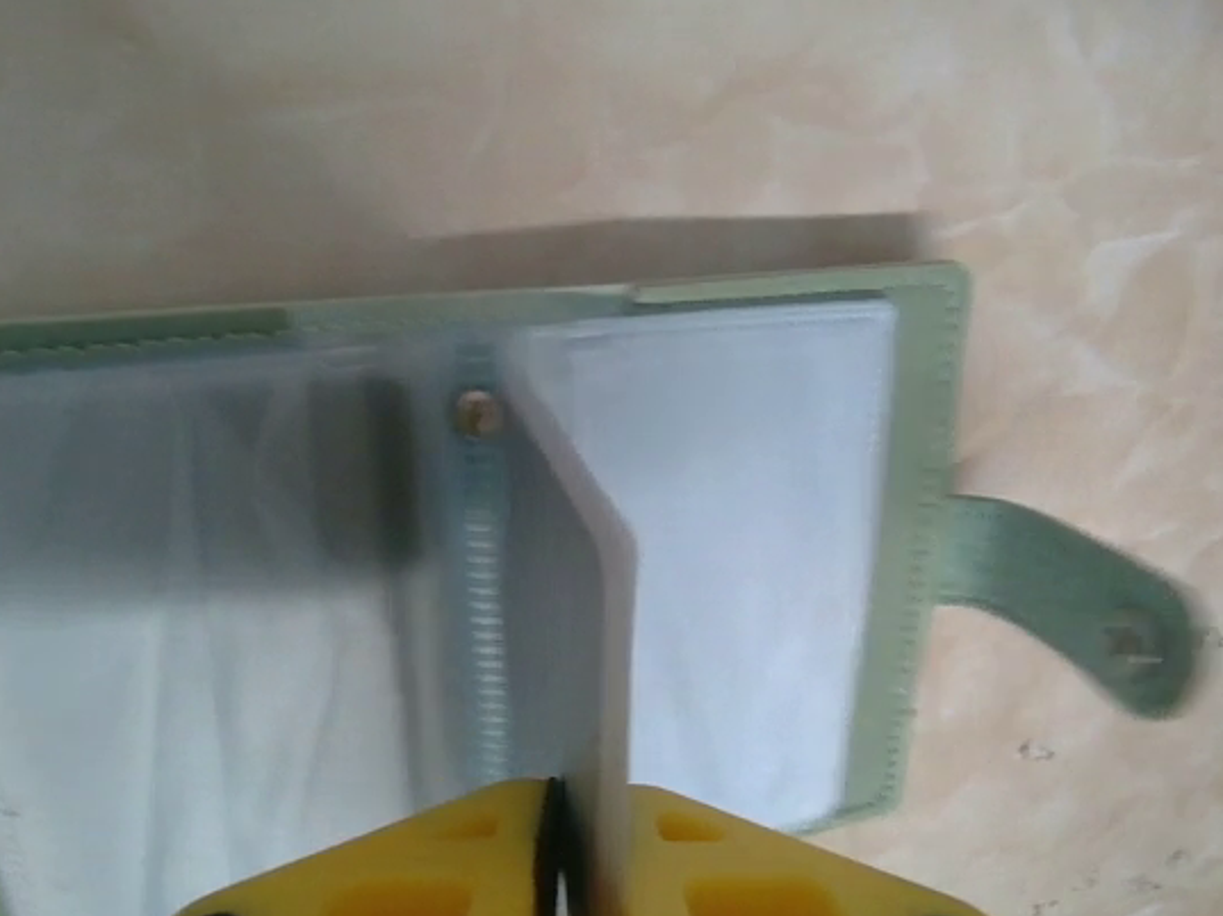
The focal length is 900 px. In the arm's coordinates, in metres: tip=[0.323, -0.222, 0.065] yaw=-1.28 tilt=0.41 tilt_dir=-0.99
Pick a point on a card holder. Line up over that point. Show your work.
Card holder: pixel (761, 527)
Where the gripper would land: (483, 664)
Gap right in the picture ≈ 0.046 m
Gap up in the picture ≈ 0.012 m
Picture right, in the arm's axes = (cos(yaw), sin(yaw)) = (cos(-1.28), sin(-1.28)) = (0.287, -0.958)
Picture up, in the arm's axes = (-sin(yaw), cos(yaw)) = (0.958, 0.287)
Move = gap right * picture right + gap up * picture up = 0.046 * (0.287, -0.958) + 0.012 * (0.958, 0.287) = (0.025, -0.041) m
Goal = tip + move = (0.323, -0.222) + (0.025, -0.041) = (0.348, -0.263) m
Distance to move = sqrt(0.025^2 + (-0.041)^2) = 0.048 m
Lined up already (within 0.02 m)? 0.048 >= 0.02, so no
